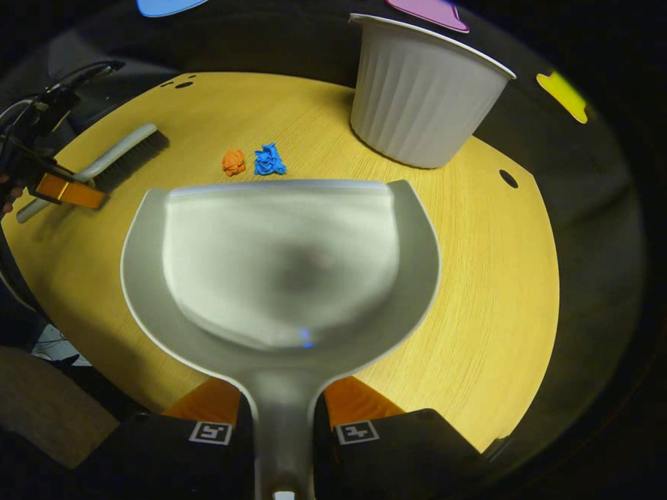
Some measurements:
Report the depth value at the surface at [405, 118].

26.7 cm

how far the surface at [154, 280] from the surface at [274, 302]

8.3 cm

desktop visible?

yes

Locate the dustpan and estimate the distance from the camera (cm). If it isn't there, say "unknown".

[281, 259], 16.2 cm

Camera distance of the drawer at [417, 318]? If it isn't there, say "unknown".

unknown

